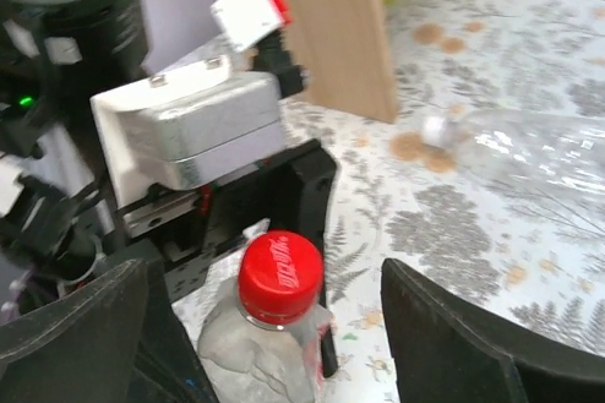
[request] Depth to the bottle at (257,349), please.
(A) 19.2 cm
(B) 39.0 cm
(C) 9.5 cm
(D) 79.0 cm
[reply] A
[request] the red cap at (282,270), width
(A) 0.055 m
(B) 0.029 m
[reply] B
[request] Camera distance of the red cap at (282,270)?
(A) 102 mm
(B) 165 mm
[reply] B
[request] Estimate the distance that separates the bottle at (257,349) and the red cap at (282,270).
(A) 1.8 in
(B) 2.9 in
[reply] A
